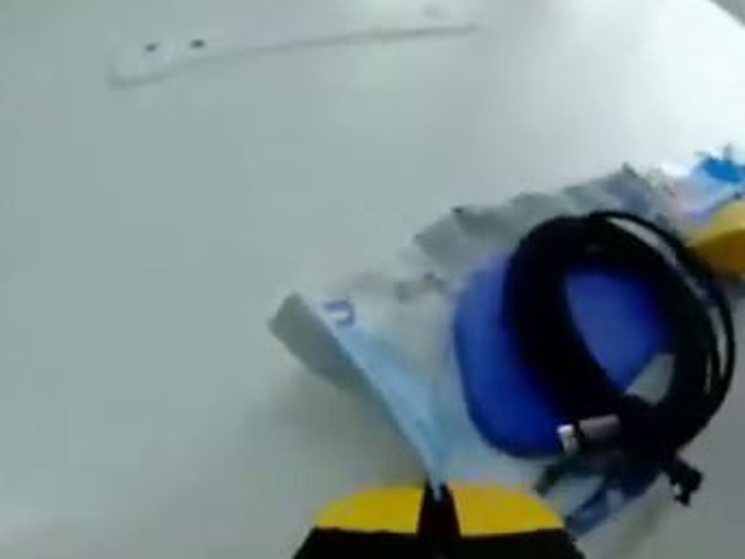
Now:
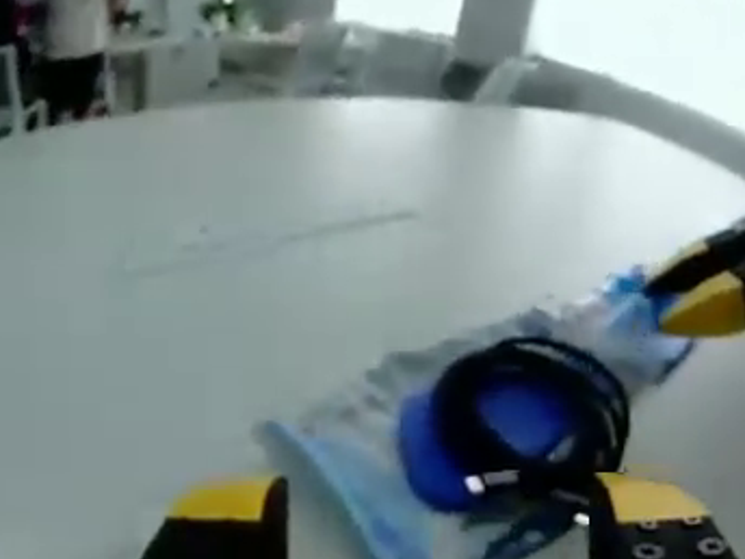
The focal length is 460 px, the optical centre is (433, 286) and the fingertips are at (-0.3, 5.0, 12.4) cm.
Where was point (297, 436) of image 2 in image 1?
[332, 326]
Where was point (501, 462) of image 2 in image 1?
[600, 403]
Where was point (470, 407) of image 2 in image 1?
[558, 308]
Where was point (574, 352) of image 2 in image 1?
[679, 245]
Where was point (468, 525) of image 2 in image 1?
[547, 479]
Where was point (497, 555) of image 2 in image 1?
[572, 525]
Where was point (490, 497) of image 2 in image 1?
[585, 454]
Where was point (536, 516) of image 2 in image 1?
[617, 472]
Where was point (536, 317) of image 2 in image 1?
[629, 182]
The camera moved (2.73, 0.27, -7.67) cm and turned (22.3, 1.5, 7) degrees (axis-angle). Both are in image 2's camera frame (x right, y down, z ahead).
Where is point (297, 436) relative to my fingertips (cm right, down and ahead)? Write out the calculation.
Same point in image 1: (332, 326)
Lens distortion: small
Without the rotation = (332, 326) rotated by (-22.3, -1.5, -7) degrees = (324, 539)
Disparity in y = 539 − 436 = 103 px
Pixels from centre = 539 − 286 = 253 px
Depth = (focal length × move down − pixels from centre × move ahead) ÷ disparity = (460 × 0.27 − 253 × (-7.67)) ÷ 103 = (124.2 − (-1940.51)) ÷ 103 = 2064.71 ÷ 103 = 20.0 cm
Right of the camera ≈ -6.3 cm
Down from the camera ≈ 7.0 cm
Offset = (right, down, depth) − fingertips = (-6.3, 7.0, 20.0) − (-0.3, 5.0, 12.4) = (-6.0, 2.0, 7.6) cm
If I closed now, would that point be between the fingertips? no
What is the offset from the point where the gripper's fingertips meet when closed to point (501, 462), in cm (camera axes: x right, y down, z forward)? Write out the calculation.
Same point in image 1: (600, 403)
Lens distortion: small
Without the rotation = (600, 403) rotated by (-22.3, -1.5, -7) degrees = (645, 597)
Disparity in x = 645 − 501 = 144 px
Pixels from centre = 645 − 433 = 212 px
Depth = (focal length × move right − pixels from centre × move ahead) ÷ disparity = (460 × 2.73 − 212 × (-7.67)) ÷ 144 = (1255.8 − (-1626.04)) ÷ 144 = 2881.84 ÷ 144 = 20.0 cm
Right of the camera ≈ 3.1 cm
Down from the camera ≈ 8.2 cm
Offset = (right, down, depth) − fingertips = (3.1, 8.2, 20.0) − (-0.3, 5.0, 12.4) = (3.4, 3.2, 7.6) cm
If I closed now, would that point be between the fingertips? no
